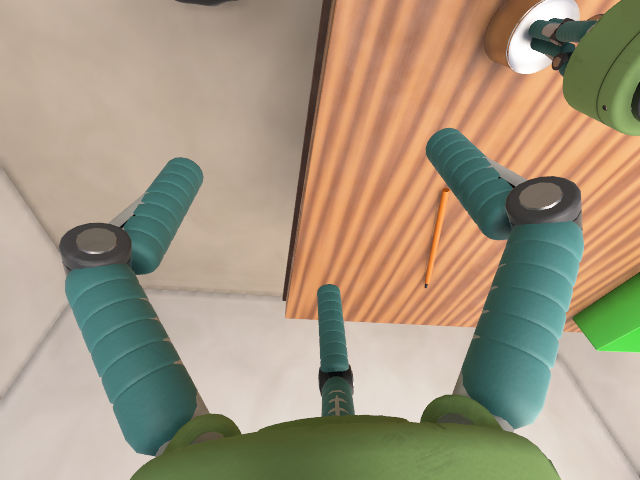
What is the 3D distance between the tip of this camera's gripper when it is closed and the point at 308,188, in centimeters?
34.9

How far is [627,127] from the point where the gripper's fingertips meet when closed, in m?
0.23

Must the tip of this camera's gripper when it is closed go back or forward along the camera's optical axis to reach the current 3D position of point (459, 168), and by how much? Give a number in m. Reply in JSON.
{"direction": "back", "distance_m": 0.044}

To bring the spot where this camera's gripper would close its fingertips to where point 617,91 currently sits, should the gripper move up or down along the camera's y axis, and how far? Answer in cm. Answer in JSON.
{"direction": "up", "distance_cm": 8.4}

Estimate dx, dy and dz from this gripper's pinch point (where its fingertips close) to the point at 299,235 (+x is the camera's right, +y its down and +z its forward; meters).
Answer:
(-0.040, 0.003, 0.414)

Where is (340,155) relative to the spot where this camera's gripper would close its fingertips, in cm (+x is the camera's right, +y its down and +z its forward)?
(3.2, -11.9, 30.1)

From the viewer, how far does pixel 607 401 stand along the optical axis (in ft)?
5.61

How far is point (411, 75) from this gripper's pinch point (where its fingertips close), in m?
0.33

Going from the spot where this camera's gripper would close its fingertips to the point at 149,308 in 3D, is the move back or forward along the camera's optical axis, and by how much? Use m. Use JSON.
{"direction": "back", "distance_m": 0.064}

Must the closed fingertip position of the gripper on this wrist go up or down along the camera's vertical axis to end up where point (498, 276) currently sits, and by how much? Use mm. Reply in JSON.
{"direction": "down", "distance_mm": 20}

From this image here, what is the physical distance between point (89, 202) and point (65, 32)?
73.4 cm

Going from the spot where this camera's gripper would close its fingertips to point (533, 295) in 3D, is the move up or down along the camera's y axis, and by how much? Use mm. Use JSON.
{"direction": "down", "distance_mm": 23}

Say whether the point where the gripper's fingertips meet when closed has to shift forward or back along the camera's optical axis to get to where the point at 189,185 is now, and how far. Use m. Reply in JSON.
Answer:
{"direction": "back", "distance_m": 0.031}

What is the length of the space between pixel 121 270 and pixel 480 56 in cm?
44.1

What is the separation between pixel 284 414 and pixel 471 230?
1.39 metres

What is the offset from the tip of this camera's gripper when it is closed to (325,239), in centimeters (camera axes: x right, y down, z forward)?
(1.1, 1.1, 42.5)

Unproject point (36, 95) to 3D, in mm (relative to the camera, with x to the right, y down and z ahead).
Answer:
(-1046, -533, 1030)

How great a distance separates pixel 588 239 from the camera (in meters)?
0.59

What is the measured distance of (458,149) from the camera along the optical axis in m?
0.09

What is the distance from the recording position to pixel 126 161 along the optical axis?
1225mm
